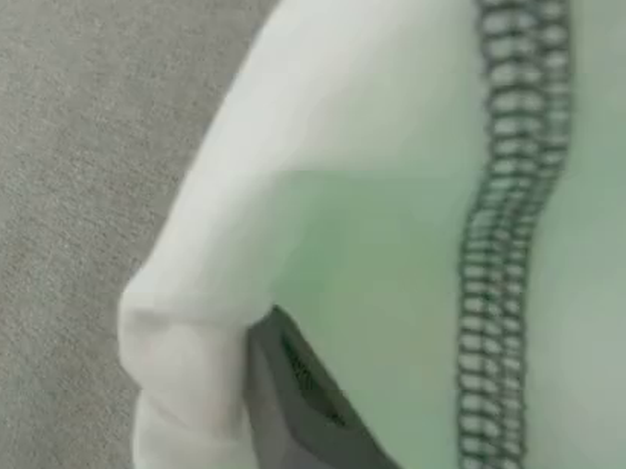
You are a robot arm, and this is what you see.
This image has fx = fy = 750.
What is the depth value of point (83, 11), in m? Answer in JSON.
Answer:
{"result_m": 0.267}
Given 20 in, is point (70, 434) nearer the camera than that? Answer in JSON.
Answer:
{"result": true}
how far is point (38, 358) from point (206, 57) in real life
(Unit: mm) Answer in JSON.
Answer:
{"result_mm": 104}
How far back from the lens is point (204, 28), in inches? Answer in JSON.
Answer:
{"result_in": 8.8}
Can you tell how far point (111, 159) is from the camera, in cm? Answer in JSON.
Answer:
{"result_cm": 22.9}
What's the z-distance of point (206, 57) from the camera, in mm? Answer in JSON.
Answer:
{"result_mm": 218}
